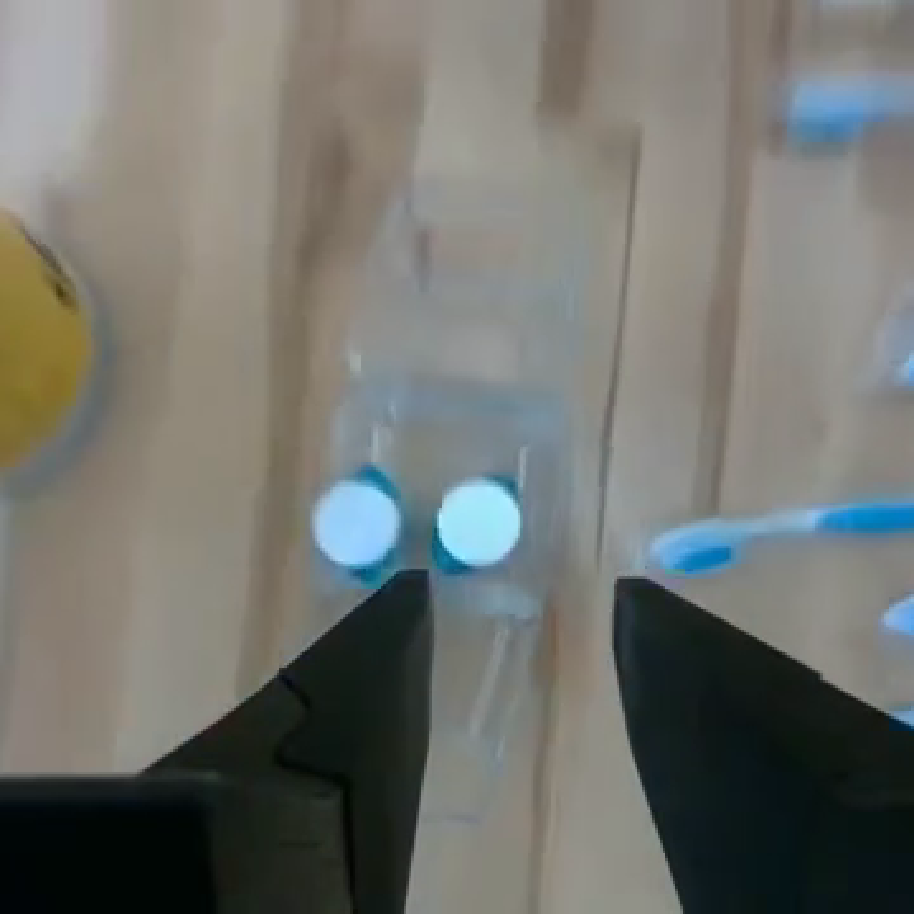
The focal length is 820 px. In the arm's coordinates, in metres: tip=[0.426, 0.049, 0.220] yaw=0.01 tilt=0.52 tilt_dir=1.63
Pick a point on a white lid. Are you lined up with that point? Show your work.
White lid: at (478, 519)
Spot straight below the gripper: (491, 600)
Gap right in the picture ≈ -0.006 m
Gap up in the picture ≈ 0.022 m
Picture right, in the arm's axes = (cos(yaw), sin(yaw)) = (cos(0.01), sin(0.01)) = (1.000, 0.010)
Picture up, in the arm's axes = (-sin(yaw), cos(yaw)) = (-0.010, 1.000)
Move = gap right × picture right + gap up × picture up = -0.006 × (1.000, 0.010) + 0.022 × (-0.010, 1.000) = (-0.006, 0.022) m
Goal = tip + move = (0.426, 0.049) + (-0.006, 0.022) = (0.420, 0.071) m
Distance to move = √((-0.006)² + 0.022²) = 0.023 m
Lined up (within 0.02 m)? 0.023 ≥ 0.02, so no
